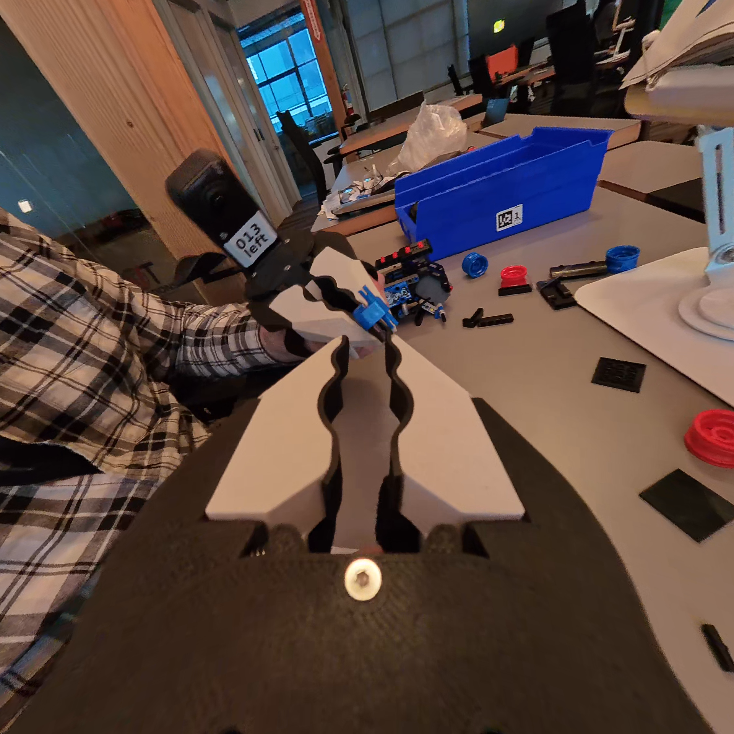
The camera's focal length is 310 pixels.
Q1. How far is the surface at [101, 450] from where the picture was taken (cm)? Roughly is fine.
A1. approximately 26 cm

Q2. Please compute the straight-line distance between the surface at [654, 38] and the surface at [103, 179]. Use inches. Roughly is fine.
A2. approximately 151 in

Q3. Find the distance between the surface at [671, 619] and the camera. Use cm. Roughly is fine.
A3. approximately 15 cm

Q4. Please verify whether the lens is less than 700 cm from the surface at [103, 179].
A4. yes

